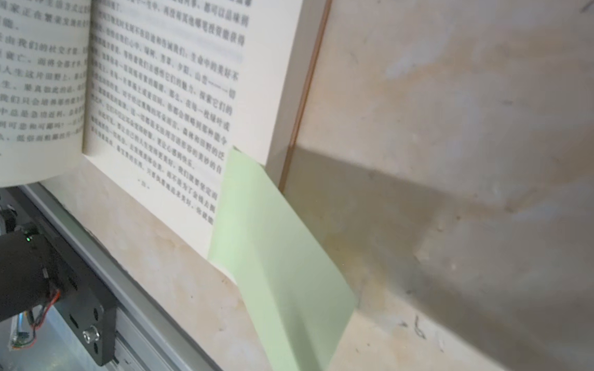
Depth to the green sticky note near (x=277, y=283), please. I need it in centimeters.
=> Somewhere near 11 cm.
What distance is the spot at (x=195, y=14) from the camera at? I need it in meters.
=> Looks like 0.13 m.
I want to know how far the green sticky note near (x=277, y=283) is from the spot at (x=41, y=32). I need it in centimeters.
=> Approximately 13 cm.
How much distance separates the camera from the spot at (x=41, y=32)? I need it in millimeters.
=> Estimated at 136 mm.
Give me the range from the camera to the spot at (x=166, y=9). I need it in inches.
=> Its depth is about 5 in.
